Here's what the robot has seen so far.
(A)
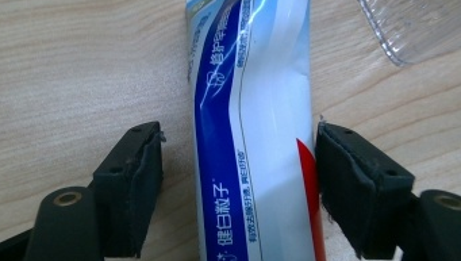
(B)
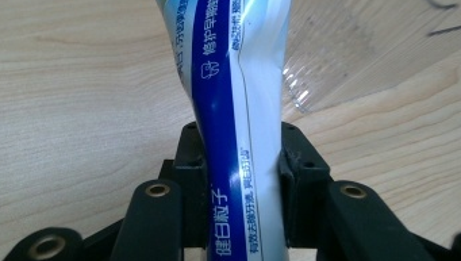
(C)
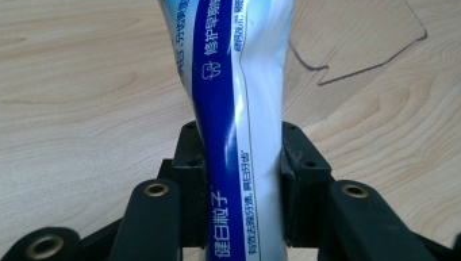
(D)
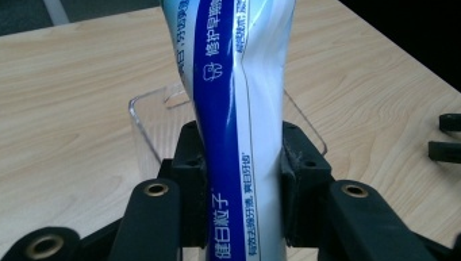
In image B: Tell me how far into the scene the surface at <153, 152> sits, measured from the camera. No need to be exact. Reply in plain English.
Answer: 0.17 meters from the camera.
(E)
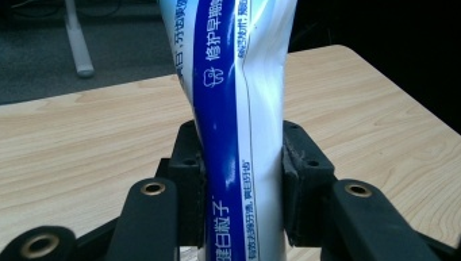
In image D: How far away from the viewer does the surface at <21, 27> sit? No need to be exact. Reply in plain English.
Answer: Depth: 1.17 meters.
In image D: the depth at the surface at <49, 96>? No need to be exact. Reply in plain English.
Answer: 0.30 meters from the camera.
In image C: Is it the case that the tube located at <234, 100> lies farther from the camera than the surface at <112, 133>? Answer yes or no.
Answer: no
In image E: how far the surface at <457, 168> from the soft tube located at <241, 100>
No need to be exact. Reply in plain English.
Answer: Around 0.42 meters.
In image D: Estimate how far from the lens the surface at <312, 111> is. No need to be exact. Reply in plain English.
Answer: Estimated at 0.38 meters.
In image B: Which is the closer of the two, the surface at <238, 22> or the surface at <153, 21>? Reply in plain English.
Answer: The surface at <238, 22> is the nearer one.
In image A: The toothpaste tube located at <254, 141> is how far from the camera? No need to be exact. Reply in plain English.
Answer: It's 0.08 meters away.
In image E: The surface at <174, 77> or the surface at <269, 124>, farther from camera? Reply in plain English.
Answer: That would be the surface at <174, 77>.
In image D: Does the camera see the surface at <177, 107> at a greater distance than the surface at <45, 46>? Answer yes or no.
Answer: no
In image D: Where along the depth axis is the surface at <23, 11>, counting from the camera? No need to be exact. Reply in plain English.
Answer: Roughly 1.23 meters from the viewpoint.
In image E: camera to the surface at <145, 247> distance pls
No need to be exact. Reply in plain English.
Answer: Estimated at 0.05 meters.
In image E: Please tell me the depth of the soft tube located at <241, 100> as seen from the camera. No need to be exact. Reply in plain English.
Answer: Its depth is about 0.08 meters.
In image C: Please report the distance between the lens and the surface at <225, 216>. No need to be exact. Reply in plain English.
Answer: Depth: 0.08 meters.
